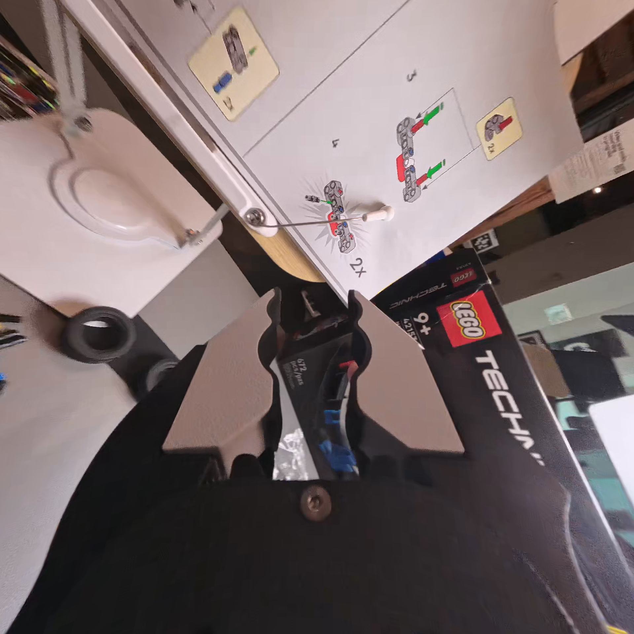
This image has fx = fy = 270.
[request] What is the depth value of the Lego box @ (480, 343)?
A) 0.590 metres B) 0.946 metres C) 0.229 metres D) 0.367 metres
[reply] C
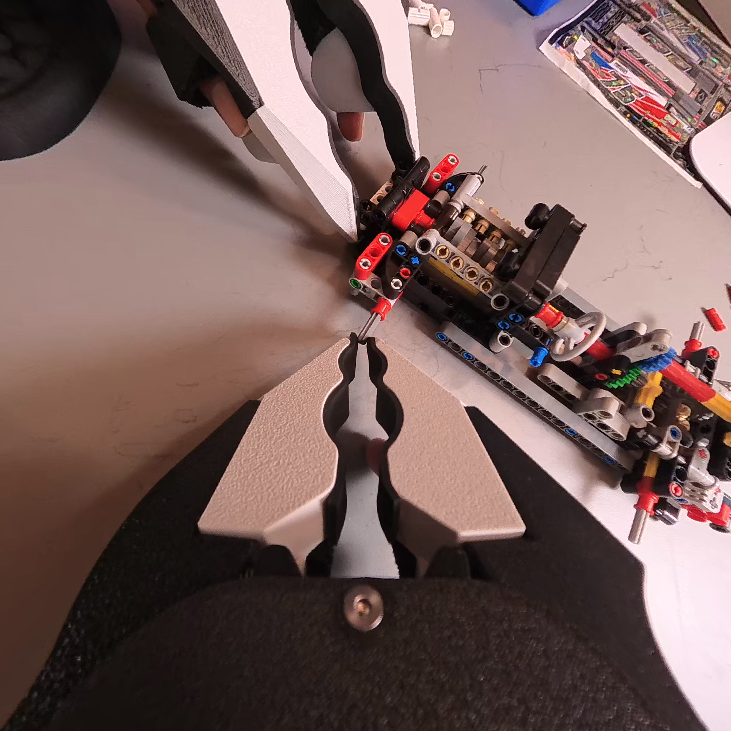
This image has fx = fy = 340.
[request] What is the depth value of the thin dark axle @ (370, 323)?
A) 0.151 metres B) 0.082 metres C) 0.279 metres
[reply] A
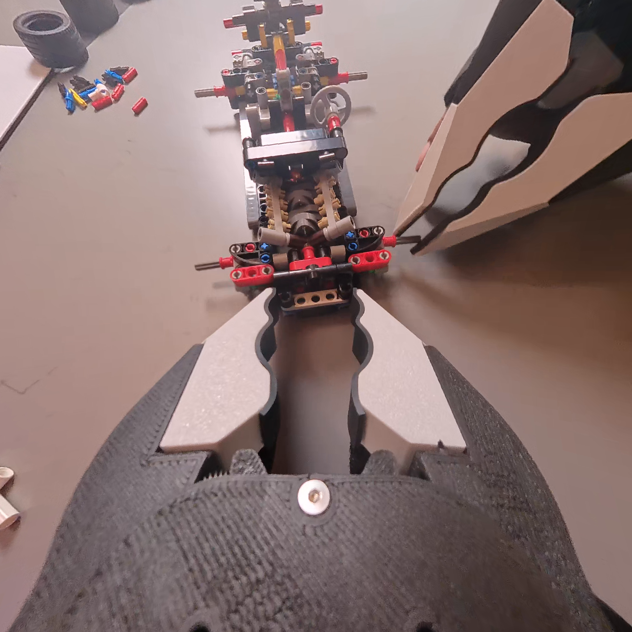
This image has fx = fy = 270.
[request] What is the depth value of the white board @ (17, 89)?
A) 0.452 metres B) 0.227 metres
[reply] B
